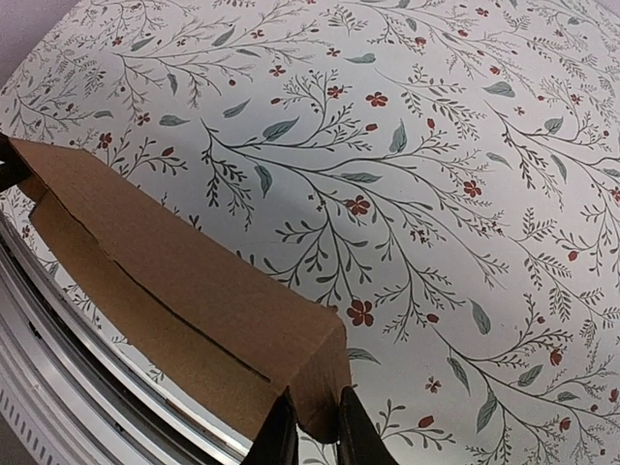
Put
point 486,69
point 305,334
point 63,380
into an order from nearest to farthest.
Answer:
point 305,334 < point 63,380 < point 486,69

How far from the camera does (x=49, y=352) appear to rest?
215mm

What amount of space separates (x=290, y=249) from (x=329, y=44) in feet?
0.651

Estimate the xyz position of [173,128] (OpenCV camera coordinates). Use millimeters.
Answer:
(-120, -90, 264)

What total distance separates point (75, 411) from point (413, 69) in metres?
0.418

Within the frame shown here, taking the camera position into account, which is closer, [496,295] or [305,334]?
[305,334]

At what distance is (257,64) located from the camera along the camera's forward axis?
0.909 feet

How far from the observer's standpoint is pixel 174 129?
263mm

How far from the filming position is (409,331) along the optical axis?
0.662 ft

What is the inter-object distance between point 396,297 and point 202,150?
18.6 centimetres

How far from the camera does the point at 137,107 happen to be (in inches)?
10.92

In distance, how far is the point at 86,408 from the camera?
19.9 cm

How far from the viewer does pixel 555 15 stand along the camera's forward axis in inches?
11.12

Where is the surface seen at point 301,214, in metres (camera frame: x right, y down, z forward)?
(-0.007, -0.011, 0.231)

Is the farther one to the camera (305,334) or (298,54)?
(298,54)

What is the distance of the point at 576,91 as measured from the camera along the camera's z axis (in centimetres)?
24.6

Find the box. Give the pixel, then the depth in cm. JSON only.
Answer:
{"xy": [174, 262], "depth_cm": 10.0}

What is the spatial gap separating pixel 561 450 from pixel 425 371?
0.142 m
